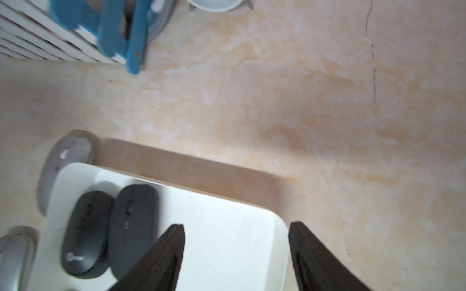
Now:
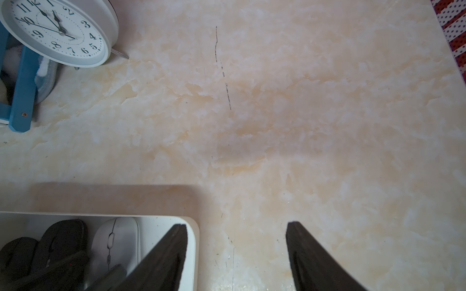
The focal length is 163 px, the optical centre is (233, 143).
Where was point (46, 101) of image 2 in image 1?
[154, 43]
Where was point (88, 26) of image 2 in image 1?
out of view
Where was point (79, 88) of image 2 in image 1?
[192, 35]
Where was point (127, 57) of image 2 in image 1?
[252, 8]
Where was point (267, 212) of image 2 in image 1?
[398, 235]
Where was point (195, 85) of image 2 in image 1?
[334, 62]
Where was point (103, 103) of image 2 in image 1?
[217, 59]
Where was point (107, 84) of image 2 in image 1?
[224, 37]
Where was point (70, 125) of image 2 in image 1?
[180, 78]
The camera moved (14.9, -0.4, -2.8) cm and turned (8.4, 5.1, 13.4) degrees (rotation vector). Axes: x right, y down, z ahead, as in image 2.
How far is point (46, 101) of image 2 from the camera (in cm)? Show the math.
In image 1: (154, 43)
Lens distortion: small, but non-square pixels can throw off triangulation
Depth ~ 27.1 cm
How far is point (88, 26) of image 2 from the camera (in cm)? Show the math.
In image 1: out of view, so can't triangulate
Depth ~ 21.9 cm
